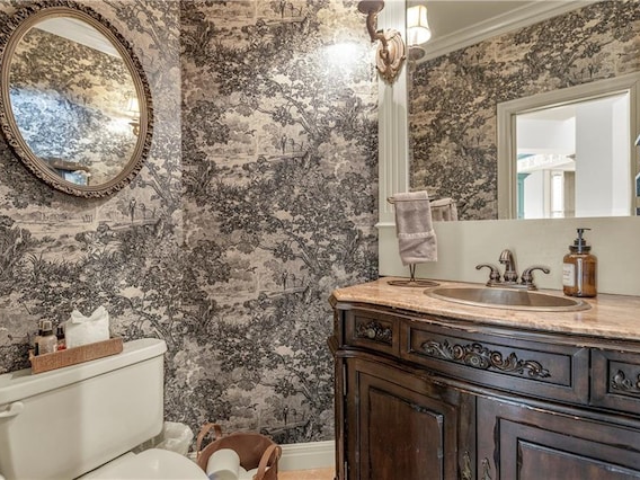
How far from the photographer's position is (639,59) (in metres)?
1.15

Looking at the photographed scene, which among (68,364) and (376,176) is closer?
(68,364)

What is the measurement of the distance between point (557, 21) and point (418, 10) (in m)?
0.58

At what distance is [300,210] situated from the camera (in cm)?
172

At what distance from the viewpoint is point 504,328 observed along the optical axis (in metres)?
0.82

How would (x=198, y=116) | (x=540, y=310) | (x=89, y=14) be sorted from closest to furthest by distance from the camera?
1. (x=540, y=310)
2. (x=89, y=14)
3. (x=198, y=116)

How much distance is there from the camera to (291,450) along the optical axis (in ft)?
5.78

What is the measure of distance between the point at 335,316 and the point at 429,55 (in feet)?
4.11

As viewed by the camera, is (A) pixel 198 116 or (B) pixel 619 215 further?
(A) pixel 198 116

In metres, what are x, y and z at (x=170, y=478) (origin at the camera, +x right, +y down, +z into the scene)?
(-0.45, 0.73, 1.08)

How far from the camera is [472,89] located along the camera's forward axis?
1.49m

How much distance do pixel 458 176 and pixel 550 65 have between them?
1.69 feet

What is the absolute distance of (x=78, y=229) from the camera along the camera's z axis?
136 cm

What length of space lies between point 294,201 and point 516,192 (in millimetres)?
974

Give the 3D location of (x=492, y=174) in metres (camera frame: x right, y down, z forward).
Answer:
(0.73, -0.28, 1.45)

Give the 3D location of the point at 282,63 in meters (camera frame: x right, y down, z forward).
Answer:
(-0.18, -0.86, 1.71)

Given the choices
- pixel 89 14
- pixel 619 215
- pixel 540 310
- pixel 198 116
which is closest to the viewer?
pixel 540 310

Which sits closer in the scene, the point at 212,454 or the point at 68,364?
the point at 68,364

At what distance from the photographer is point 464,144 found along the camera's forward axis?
4.98 feet

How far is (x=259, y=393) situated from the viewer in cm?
177

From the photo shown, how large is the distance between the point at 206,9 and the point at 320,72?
624 mm

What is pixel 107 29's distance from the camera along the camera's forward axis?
1427mm

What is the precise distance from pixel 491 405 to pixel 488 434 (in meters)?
0.08
